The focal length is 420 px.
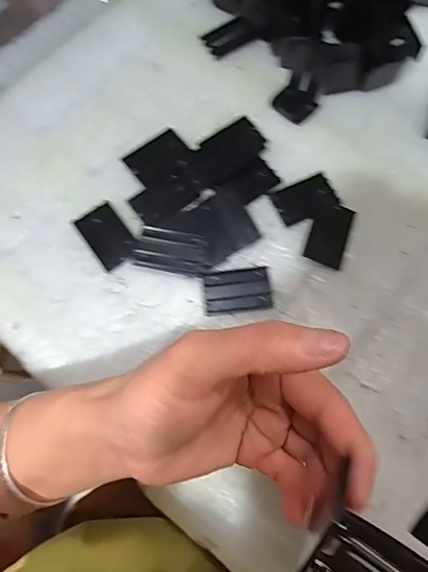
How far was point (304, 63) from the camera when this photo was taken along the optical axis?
0.366m

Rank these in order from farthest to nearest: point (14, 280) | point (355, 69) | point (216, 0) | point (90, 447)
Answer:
1. point (216, 0)
2. point (355, 69)
3. point (14, 280)
4. point (90, 447)

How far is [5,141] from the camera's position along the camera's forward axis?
1.200 ft

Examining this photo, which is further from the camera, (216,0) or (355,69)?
(216,0)

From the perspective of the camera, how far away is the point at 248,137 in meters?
0.376

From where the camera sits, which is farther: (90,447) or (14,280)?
(14,280)

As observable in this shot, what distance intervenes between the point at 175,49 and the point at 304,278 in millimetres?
253

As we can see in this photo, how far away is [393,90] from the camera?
1.296ft

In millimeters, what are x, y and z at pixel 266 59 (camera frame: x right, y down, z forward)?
(50, -216, 401)

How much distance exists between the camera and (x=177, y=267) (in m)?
0.338

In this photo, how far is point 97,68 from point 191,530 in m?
0.394

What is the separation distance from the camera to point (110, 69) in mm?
389

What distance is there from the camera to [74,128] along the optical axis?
369mm

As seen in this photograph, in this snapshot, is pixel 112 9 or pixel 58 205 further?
pixel 112 9

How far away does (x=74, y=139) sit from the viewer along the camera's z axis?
1.201 feet

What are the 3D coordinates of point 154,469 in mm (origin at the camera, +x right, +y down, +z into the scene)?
(-26, 81, 185)

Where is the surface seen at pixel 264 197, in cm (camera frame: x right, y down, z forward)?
(4.3, -7.7, 36.3)

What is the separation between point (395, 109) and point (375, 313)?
19.8 centimetres

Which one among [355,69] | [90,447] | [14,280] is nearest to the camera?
[90,447]

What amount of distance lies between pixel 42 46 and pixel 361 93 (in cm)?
30.9

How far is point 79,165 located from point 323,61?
9.06 inches

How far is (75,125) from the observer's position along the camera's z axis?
370 millimetres

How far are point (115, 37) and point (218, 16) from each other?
10.4cm
